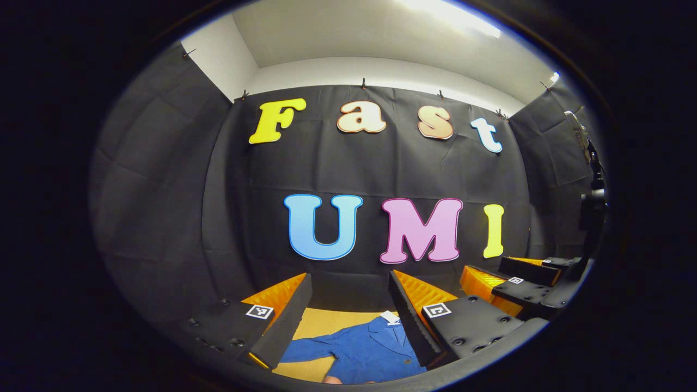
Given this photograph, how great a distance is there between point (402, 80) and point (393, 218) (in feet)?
3.552

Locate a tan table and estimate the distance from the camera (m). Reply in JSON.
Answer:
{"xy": [321, 323], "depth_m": 0.570}

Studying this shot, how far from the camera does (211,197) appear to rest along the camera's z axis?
27.57 inches

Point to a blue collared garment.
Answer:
(362,351)

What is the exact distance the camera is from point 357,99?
0.814 m

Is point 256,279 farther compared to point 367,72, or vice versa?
point 367,72

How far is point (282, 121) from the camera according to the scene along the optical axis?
0.808 metres

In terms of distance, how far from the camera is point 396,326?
1.733 ft

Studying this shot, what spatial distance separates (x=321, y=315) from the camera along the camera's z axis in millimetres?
642

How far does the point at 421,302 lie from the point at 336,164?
2.407 feet

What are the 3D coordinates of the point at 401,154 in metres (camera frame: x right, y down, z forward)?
(0.250, -0.236, 0.756)

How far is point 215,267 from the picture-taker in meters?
0.631

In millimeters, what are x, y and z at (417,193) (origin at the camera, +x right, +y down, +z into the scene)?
(314, -31, 733)

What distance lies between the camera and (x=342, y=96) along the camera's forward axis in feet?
2.691

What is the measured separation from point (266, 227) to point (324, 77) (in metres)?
1.187

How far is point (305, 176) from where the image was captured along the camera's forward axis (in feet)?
2.486

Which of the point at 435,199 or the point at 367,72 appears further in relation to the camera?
the point at 367,72

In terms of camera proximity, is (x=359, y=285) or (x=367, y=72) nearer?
(x=359, y=285)

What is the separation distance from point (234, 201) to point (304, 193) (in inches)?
15.39
